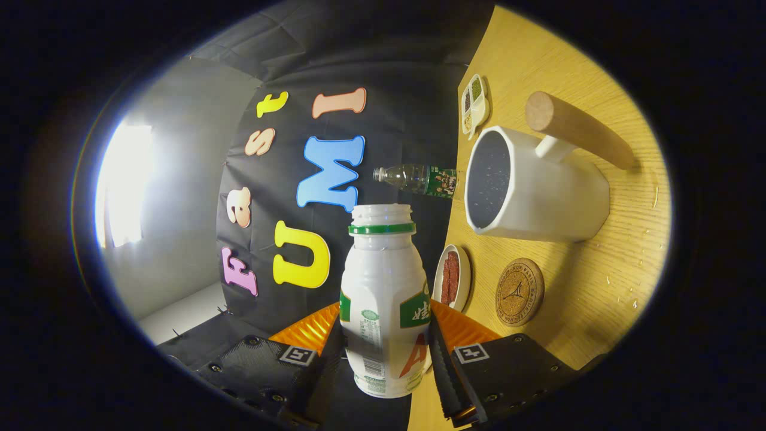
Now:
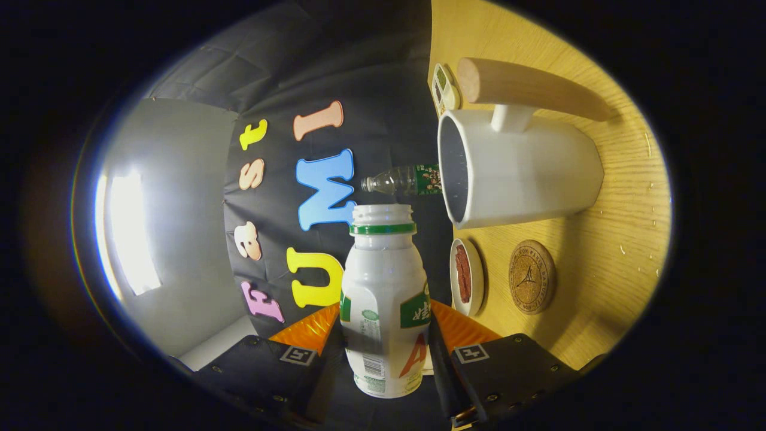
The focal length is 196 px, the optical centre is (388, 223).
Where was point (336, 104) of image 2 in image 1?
[361, 91]
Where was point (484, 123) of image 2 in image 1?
[530, 148]
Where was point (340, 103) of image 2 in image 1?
[365, 90]
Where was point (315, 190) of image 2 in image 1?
[319, 169]
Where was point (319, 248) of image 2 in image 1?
[311, 227]
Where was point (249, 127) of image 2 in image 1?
[269, 96]
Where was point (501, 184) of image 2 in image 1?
[530, 203]
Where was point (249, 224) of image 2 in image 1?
[245, 189]
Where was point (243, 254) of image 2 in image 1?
[231, 218]
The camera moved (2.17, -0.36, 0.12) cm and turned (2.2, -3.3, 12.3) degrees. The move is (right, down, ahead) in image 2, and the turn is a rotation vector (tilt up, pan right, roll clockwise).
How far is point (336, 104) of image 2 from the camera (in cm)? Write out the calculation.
In image 1: (361, 91)
Lens distortion: too large to triangulate
Depth by eye ≈ 75.7 cm
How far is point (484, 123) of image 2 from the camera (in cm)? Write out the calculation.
In image 1: (530, 148)
Lens distortion: too large to triangulate
Depth by eye ≈ 7.1 cm
